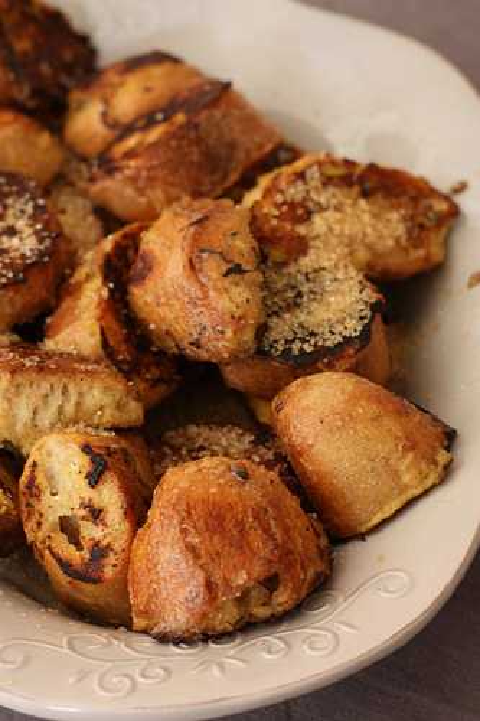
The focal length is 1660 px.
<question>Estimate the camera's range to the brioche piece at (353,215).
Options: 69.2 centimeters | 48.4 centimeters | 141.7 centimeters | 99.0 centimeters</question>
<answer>48.4 centimeters</answer>
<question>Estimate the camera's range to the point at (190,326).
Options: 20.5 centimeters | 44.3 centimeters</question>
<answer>44.3 centimeters</answer>
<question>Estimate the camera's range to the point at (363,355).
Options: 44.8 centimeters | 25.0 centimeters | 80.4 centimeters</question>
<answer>44.8 centimeters</answer>
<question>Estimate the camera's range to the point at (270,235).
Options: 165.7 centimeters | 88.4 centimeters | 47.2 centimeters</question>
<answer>47.2 centimeters</answer>
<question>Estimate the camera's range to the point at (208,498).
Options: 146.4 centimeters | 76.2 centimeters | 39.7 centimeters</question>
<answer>39.7 centimeters</answer>
